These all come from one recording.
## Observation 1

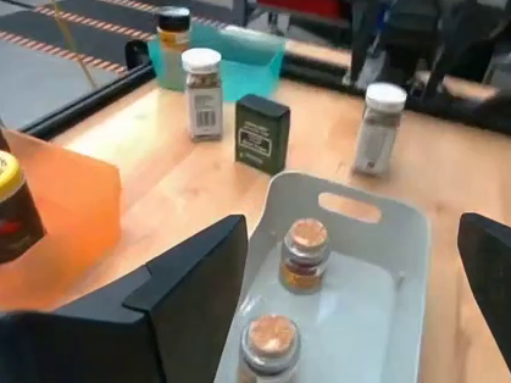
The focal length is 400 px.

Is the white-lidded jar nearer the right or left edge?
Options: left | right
right
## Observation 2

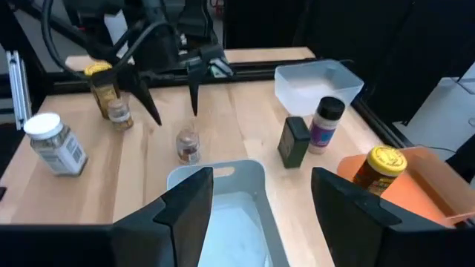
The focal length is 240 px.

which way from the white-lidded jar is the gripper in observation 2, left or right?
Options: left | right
right
